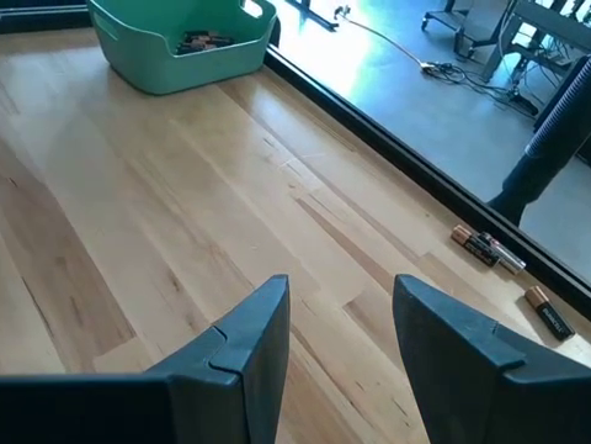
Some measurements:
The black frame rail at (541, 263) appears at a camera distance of 0.368 m.
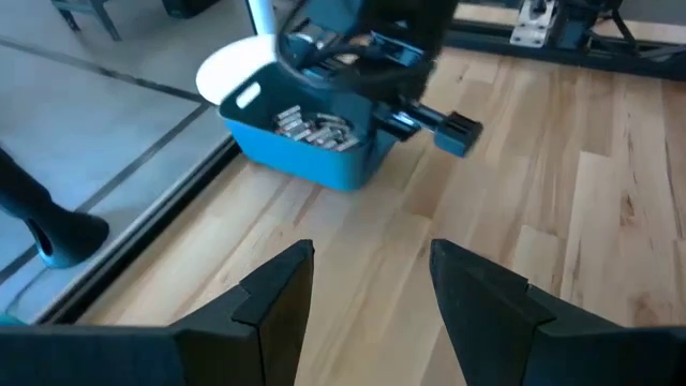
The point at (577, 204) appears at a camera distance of 0.376 m.
